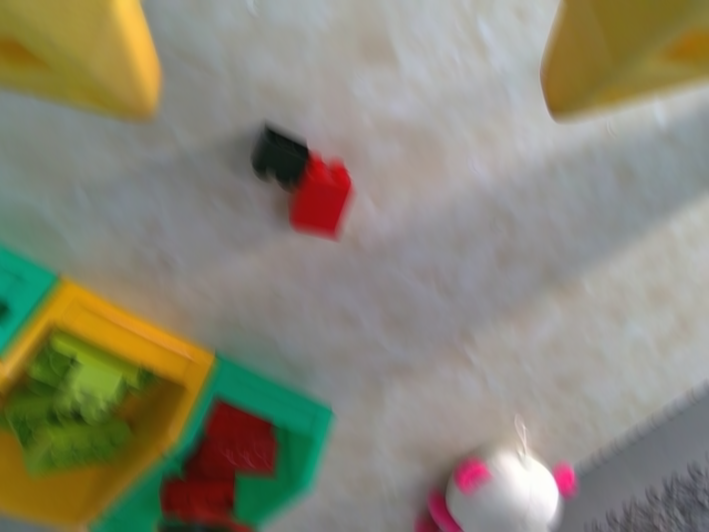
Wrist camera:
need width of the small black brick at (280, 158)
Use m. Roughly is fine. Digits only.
0.03
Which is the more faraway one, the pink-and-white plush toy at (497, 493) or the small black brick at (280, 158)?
pink-and-white plush toy
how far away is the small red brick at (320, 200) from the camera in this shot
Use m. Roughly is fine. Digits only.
0.28
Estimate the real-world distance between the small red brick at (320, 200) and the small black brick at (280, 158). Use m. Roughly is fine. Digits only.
0.04
